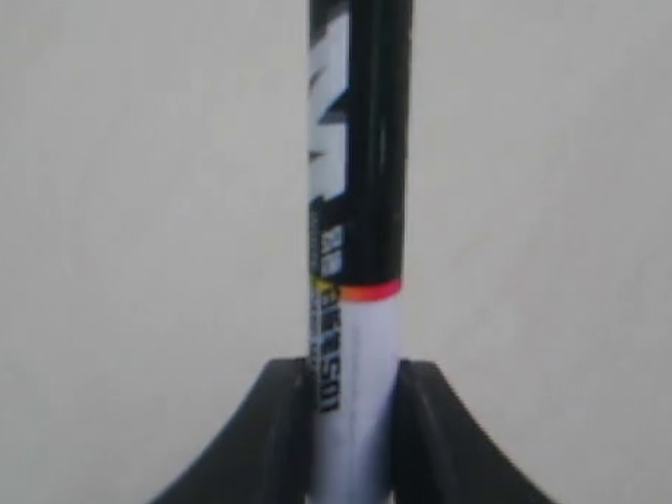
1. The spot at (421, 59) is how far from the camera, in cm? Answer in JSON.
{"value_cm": 21.4}
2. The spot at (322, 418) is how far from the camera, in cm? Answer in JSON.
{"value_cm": 10.6}
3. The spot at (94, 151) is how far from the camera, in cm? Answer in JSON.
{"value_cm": 26.4}
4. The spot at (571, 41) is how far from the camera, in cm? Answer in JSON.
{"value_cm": 19.7}
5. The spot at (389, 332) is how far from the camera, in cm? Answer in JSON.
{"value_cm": 10.3}
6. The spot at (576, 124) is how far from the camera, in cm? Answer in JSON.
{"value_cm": 20.0}
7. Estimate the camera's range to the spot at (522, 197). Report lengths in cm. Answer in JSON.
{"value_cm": 20.8}
